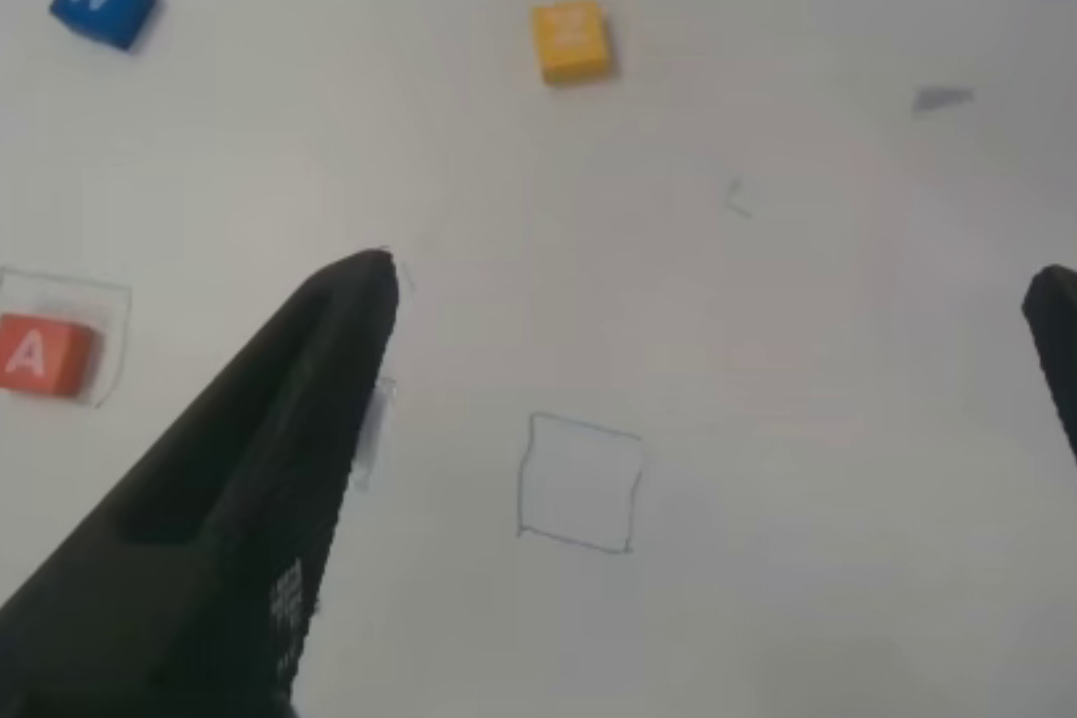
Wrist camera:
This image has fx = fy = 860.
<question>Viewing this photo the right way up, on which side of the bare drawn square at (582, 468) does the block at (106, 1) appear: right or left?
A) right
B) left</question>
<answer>B)</answer>
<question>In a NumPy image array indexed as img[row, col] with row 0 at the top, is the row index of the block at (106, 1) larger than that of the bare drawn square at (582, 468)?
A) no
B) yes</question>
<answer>A)</answer>
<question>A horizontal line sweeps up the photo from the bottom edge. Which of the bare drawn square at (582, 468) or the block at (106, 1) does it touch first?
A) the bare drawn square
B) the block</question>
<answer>A)</answer>
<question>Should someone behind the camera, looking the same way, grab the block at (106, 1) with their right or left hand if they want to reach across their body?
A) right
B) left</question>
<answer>A)</answer>
